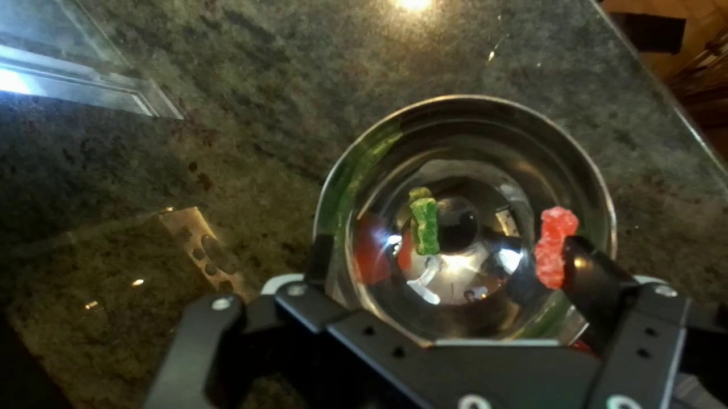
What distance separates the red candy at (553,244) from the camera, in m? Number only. 0.165
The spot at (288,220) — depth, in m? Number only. 0.243
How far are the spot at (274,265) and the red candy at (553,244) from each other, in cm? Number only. 15.5
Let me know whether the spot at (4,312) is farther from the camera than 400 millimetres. No.
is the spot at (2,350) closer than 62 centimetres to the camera Yes.
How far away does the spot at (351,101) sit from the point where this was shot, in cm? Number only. 23.0
